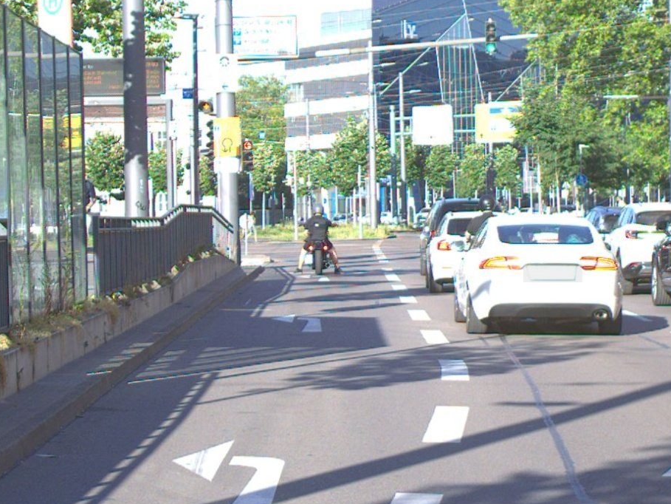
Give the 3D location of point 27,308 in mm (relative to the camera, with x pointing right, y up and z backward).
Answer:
(-2343, -427, -19244)

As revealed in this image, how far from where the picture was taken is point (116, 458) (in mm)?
15352

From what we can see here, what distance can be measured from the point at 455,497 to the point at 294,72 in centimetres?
4742

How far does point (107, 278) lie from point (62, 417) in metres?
6.89

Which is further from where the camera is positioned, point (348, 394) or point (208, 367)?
point (208, 367)

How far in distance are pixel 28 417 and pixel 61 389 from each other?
87.5 inches

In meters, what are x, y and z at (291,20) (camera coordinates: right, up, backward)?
(-1.16, 6.01, -66.02)

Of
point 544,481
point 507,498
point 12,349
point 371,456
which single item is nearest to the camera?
point 507,498

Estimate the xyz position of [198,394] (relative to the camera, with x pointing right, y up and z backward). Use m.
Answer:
(-1.10, -1.14, -20.45)

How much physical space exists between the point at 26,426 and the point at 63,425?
25cm

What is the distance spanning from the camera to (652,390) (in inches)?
841

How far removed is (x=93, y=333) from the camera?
22506mm

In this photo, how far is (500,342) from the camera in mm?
28144

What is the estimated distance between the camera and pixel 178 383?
851 inches

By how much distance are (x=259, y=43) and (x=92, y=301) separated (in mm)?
42966

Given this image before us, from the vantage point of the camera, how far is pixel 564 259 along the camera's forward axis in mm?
29619

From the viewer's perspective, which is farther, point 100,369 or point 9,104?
point 100,369

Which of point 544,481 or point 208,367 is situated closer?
point 544,481

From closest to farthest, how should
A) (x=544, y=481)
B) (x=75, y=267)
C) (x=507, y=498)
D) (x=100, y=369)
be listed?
(x=507, y=498)
(x=544, y=481)
(x=100, y=369)
(x=75, y=267)

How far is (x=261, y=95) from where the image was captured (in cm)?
6089

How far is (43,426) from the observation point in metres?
16.1

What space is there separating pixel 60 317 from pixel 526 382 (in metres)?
4.09

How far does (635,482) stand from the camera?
14.3m
